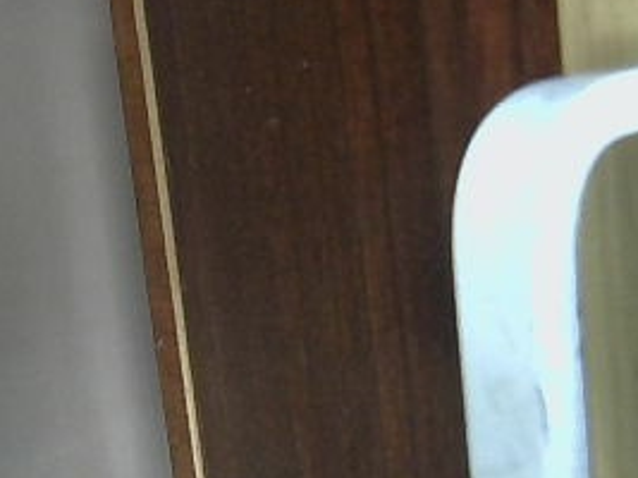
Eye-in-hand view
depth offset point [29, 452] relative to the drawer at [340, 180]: 5 cm
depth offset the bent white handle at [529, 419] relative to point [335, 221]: -8 cm
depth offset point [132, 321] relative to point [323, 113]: 7 cm
